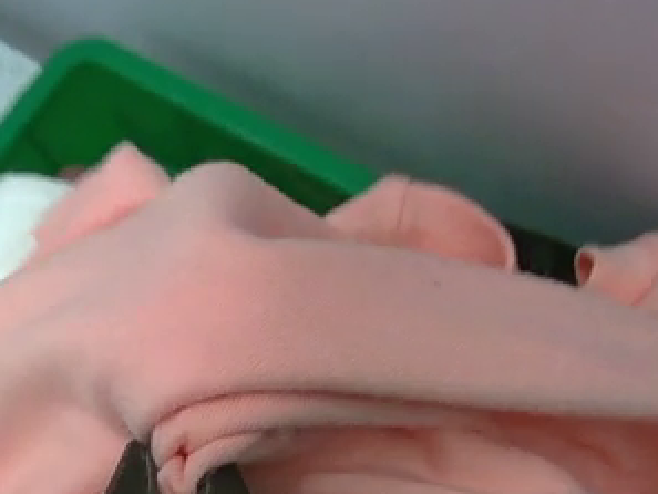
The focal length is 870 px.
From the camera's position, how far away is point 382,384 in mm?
125

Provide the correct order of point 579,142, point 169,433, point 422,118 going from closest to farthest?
point 169,433 < point 579,142 < point 422,118

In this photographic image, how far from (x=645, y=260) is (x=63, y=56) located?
0.235 m

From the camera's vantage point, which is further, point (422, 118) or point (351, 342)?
point (422, 118)

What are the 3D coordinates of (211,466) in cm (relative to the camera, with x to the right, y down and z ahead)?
(-1.6, 3.0, 11.8)

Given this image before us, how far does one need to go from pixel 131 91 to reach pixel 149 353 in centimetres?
25.1

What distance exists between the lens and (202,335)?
0.122 meters

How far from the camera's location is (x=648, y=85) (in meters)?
0.254

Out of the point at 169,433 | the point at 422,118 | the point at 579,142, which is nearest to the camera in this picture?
the point at 169,433

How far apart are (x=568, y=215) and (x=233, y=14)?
14.4 cm

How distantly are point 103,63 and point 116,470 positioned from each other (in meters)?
0.260

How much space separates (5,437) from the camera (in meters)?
0.133

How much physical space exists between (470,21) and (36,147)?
0.600 ft

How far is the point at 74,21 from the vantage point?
0.427m

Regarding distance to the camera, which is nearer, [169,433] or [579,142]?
[169,433]

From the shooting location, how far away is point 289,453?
0.421ft

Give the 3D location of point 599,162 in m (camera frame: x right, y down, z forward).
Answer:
(0.083, -0.025, 0.291)

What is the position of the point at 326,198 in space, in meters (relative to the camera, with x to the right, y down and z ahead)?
(-0.002, -0.017, 0.329)

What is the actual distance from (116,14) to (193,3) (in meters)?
0.064

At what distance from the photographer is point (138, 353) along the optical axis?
4.86 inches

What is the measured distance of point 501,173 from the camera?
0.325 m

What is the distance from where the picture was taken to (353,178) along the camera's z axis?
322 millimetres
